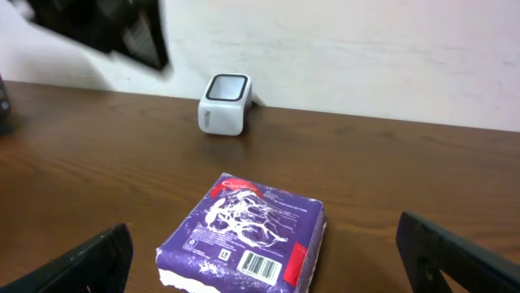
Q: Find the left/right offset of the purple pack at (240, 248) relative to the tips of the gripper.
A: left: 0.6 inches
Q: Homework: given the wrist camera view, must the robot's hand move up or down to point directly at the purple pack at (240, 248)?
A: down
Q: What is the fingertip distance to the white barcode scanner at (224, 104)?
A: 15.4 inches
